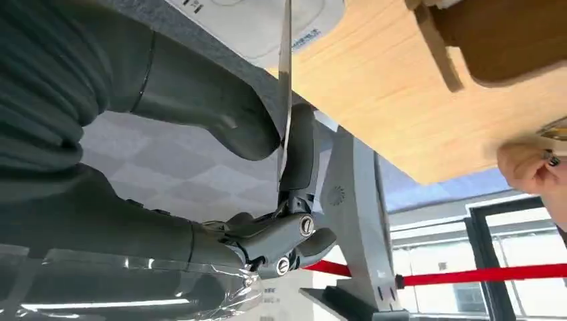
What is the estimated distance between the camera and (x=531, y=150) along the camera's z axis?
39.7 centimetres

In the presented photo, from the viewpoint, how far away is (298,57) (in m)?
0.257

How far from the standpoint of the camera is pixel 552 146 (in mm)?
409

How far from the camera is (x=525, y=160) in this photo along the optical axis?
0.393m

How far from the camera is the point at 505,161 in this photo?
411 mm
